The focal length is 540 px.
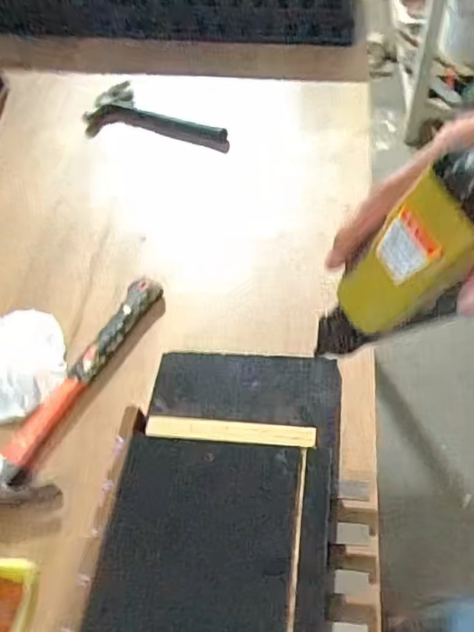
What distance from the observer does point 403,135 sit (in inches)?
87.89

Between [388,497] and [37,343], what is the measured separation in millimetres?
1082

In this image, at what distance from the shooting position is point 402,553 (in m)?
1.297

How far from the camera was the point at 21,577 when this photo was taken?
0.450 m

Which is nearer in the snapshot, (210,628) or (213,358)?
(210,628)

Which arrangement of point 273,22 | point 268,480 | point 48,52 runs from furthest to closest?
point 48,52, point 273,22, point 268,480

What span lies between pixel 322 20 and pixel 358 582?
829 mm

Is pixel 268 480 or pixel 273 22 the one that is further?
pixel 273 22

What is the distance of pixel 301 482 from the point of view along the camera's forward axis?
439mm

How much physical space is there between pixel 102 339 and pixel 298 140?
0.382m

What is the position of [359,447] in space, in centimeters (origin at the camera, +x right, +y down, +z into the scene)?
(11.1, 11.9, 47.1)

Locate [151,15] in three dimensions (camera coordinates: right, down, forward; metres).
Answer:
(-0.135, -0.482, 0.901)

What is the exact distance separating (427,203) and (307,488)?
288mm

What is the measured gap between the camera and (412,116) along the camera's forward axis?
223.9cm

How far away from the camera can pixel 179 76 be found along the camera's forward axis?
853 millimetres

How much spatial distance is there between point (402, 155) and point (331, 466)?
193.9 cm

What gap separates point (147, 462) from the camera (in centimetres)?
46.6

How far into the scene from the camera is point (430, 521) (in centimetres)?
134.0

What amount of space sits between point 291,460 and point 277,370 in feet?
0.344

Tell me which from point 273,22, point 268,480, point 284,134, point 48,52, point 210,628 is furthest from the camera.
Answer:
point 48,52

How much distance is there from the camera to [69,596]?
0.413m

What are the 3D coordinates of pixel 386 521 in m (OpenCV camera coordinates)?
(0.382, 0.524, 1.321)
